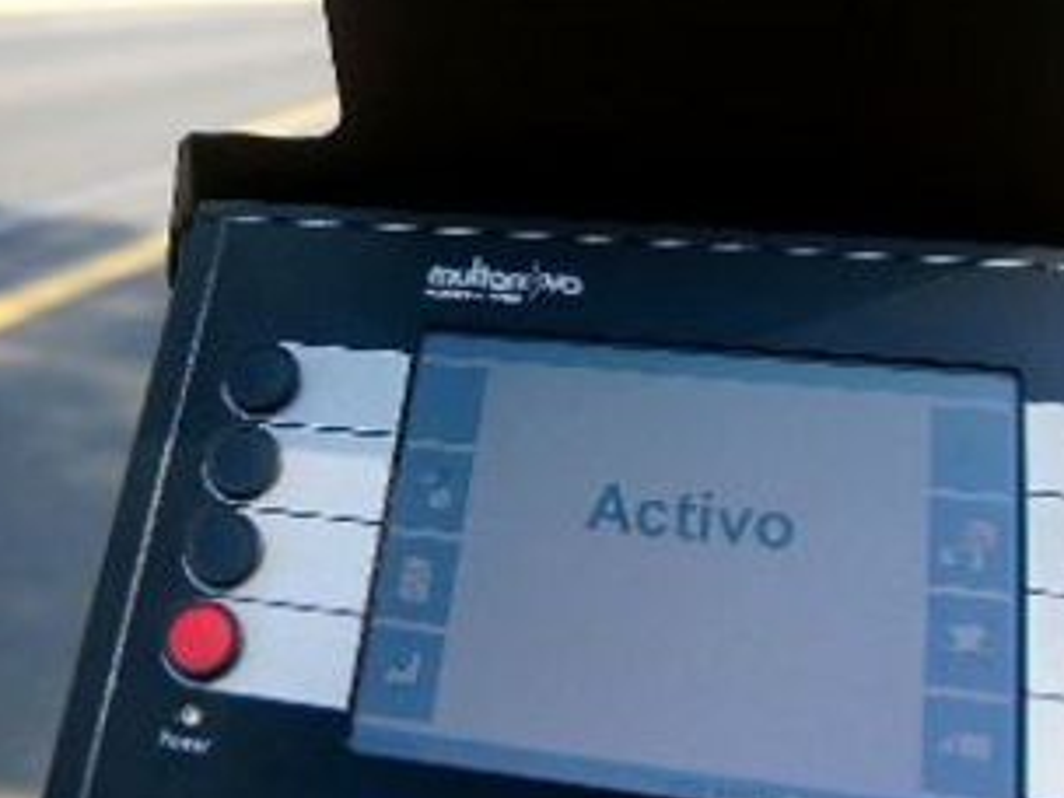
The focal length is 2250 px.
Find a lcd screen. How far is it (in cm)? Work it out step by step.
Location: (705, 579)
Endpoints: (383, 537), (1013, 621)
Span in the image = √((1013 - 383)² + (621 - 537)²) = 636 px
Physical span ≈ 12.2 cm
Distance from the camera = focal length × physical span / span in the image = 2250 × 12.2 / 636 = 43.2 cm
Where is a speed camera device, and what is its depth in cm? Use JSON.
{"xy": [768, 365], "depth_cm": 44.7}
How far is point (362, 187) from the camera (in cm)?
49.6
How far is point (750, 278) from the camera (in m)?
0.457
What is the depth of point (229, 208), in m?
0.495
